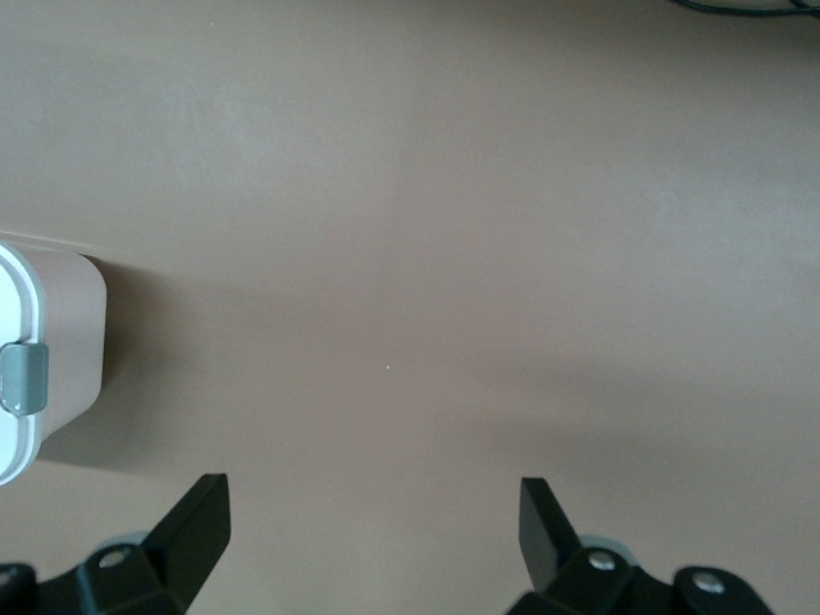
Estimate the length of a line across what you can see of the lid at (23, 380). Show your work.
Physical span ≈ 19.3 cm
Opposite edges: (23, 258), (23, 469)
Apparent span = 469 − 258 = 211 px
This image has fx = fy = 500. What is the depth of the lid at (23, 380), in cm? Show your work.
Depth = focal length × physical span ÷ apparent span = 500 × 19.3 ÷ 211 = 45.7 cm
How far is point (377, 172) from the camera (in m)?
0.542
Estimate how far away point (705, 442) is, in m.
0.582
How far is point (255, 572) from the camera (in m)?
0.621
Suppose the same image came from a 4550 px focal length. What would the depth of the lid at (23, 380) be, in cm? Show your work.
Depth = focal length × physical span ÷ apparent span = 4550 × 19.3 ÷ 211 = 416.2 cm
